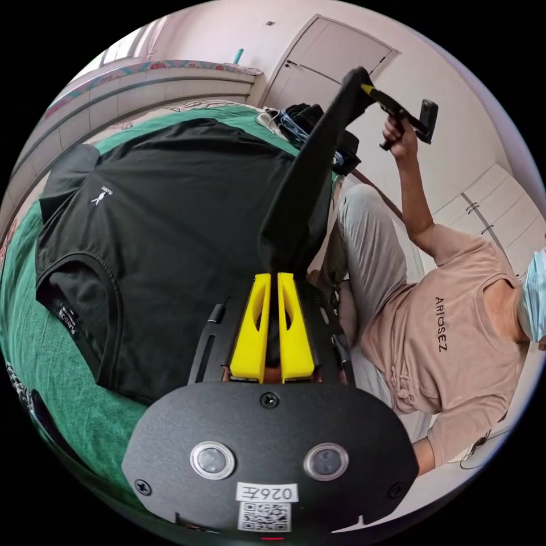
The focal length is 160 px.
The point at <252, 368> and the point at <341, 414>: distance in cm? around 4.1 cm
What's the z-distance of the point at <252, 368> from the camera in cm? around 6.3 cm
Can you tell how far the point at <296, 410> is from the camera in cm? around 4.3 cm
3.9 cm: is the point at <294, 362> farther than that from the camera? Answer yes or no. yes
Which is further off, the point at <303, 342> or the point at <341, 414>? the point at <303, 342>
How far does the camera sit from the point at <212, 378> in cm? around 5.8 cm
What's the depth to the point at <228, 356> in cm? around 6.7 cm
